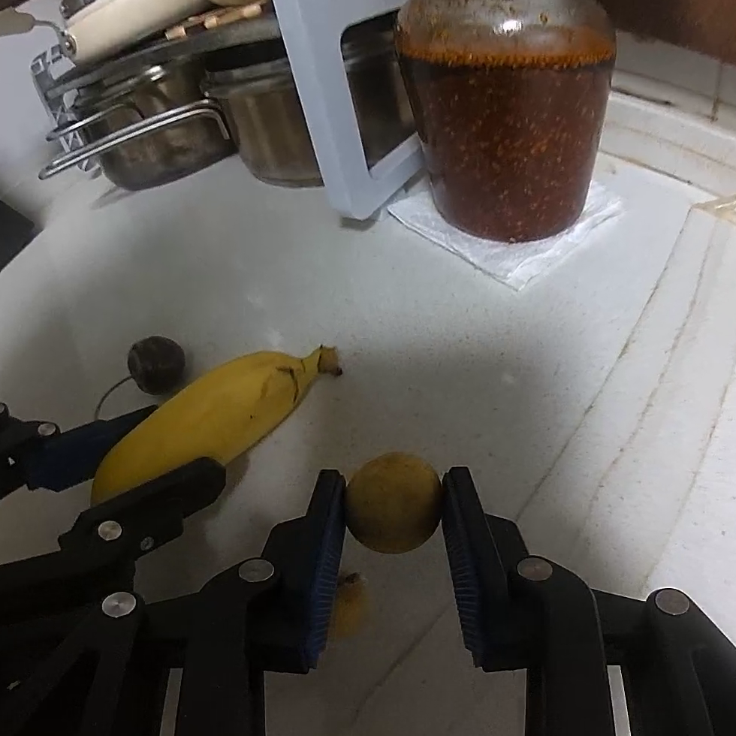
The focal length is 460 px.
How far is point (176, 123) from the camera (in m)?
0.284
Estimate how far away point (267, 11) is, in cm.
17.6
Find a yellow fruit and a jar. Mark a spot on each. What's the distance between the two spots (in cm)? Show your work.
Yellow fruit: at (395, 496), depth ≈ 10.8 cm
Jar: at (504, 38), depth ≈ 14.2 cm
Gap across the image ≈ 16.0 cm
Depth gap = 14.2 − 10.8 = 3.4 cm
Total distance = √(gap across the image² + depth gap²) = √(16.0² + 3.4²) = 16.4 cm
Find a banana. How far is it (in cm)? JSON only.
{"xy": [233, 408], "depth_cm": 15.2}
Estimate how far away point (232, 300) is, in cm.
23.3
